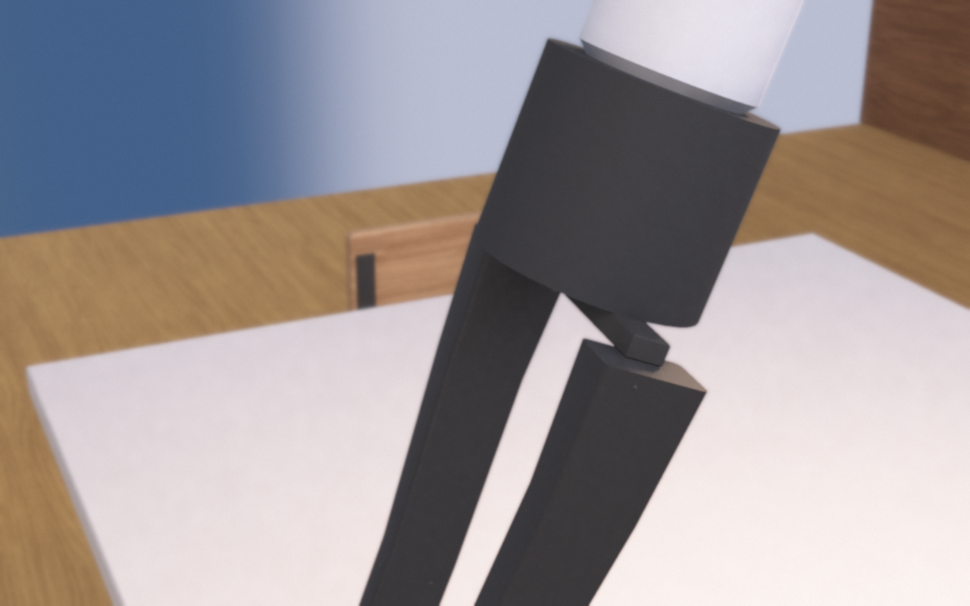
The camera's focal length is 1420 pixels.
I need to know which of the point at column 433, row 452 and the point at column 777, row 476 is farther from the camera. point at column 777, row 476
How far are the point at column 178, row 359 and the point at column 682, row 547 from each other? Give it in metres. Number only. 0.6
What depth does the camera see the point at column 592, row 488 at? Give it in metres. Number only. 0.3
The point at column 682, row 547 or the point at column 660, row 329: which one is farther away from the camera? point at column 660, row 329
